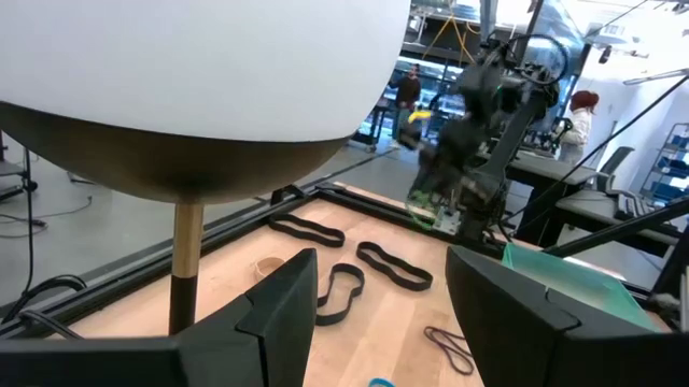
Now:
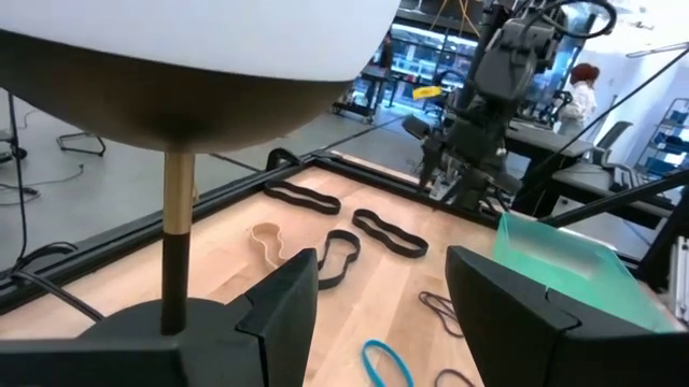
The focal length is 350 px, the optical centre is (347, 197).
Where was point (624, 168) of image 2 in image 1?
[628, 195]
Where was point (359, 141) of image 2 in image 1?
[362, 170]
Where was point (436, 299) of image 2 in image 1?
[442, 334]
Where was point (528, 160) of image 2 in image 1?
[530, 189]
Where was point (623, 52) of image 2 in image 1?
[620, 79]
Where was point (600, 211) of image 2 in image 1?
[607, 240]
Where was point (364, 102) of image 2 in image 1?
[367, 131]
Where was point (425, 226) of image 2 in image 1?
[429, 258]
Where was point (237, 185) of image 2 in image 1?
[243, 217]
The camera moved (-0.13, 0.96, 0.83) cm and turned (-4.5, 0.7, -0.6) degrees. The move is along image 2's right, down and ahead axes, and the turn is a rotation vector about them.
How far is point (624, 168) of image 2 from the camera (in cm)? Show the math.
In image 1: (628, 195)
Lens distortion: small
With the camera's turn undone = (628, 195) rotated by (4.5, -0.7, 0.6) degrees = (622, 171)
Disparity in y = 171 - 168 = 3 px, too small to triangulate
Depth ≈ 134.3 cm
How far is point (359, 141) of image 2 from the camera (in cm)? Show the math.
In image 1: (362, 170)
Lens distortion: small
With the camera's turn undone = (362, 170) rotated by (4.5, -0.7, 0.6) degrees = (358, 142)
Disparity in x = 358 - 359 = -1 px, too small to triangulate
Depth ≈ 414.2 cm
